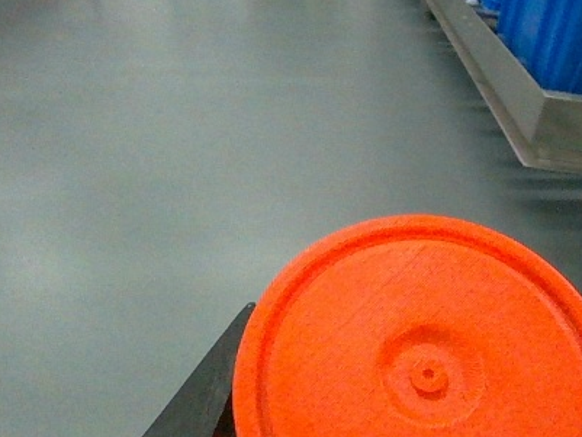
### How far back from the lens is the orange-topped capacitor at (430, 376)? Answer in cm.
About 6.6 cm.

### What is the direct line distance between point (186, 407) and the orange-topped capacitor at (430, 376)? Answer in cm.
Roughly 2.9 cm.

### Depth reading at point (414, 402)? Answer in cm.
6.5 cm.

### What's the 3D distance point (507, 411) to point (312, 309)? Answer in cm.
approx 2.5 cm

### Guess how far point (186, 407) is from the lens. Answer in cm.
Roughly 7.2 cm from the viewpoint.

